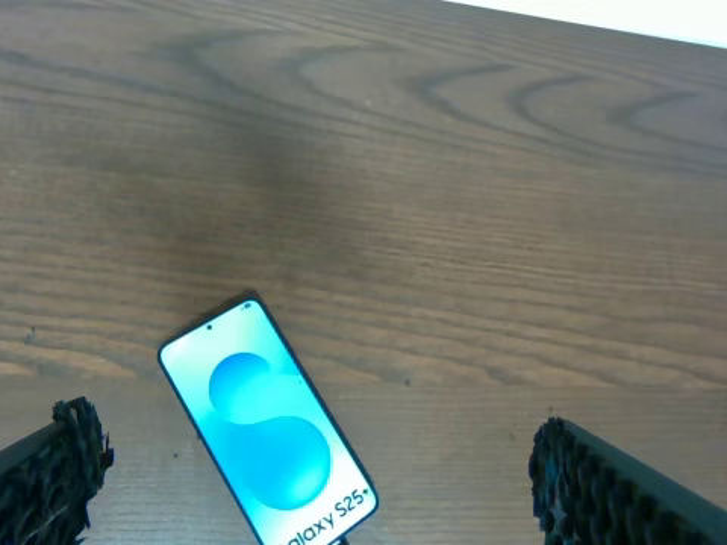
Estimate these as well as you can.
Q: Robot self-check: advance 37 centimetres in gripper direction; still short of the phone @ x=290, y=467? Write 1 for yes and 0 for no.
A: 0
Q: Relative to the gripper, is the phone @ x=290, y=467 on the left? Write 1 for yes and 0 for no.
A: 1
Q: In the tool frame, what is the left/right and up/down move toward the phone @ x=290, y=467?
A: left: 1.7 centimetres; down: 17.0 centimetres
